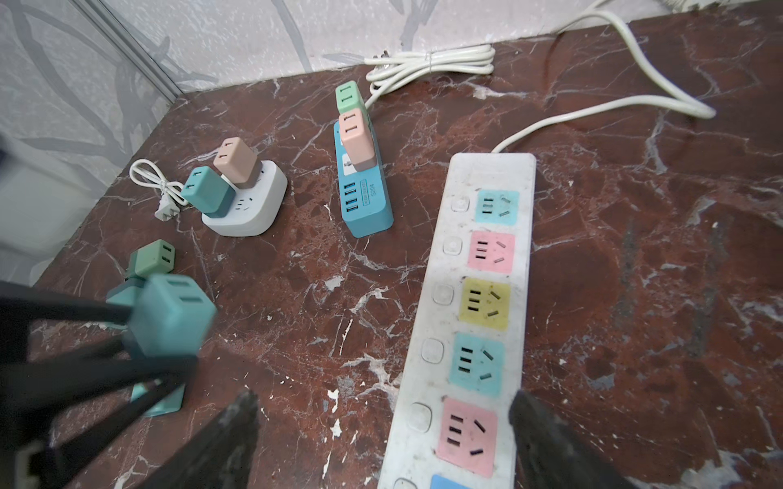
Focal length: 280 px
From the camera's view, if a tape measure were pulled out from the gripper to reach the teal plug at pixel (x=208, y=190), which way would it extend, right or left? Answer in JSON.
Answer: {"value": "left"}
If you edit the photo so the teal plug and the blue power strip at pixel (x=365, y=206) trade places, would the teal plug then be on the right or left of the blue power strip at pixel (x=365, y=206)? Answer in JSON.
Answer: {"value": "right"}
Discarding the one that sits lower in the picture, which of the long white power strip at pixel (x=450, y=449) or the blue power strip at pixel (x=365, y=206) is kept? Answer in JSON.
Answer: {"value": "the blue power strip"}
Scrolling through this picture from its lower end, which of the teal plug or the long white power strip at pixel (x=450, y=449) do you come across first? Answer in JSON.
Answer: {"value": "the long white power strip"}
